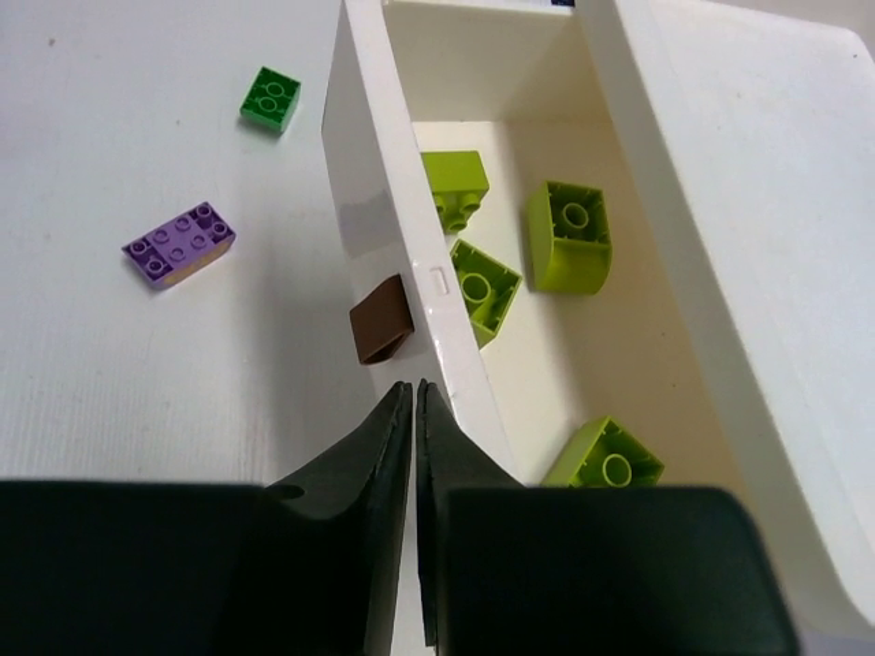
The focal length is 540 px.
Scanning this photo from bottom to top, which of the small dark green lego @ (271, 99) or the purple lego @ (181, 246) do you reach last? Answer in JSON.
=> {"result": "the small dark green lego"}
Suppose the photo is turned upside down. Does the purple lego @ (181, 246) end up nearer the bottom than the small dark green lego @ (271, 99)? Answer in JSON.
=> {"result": "no"}
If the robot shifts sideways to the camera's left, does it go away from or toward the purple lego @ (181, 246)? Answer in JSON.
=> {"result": "toward"}
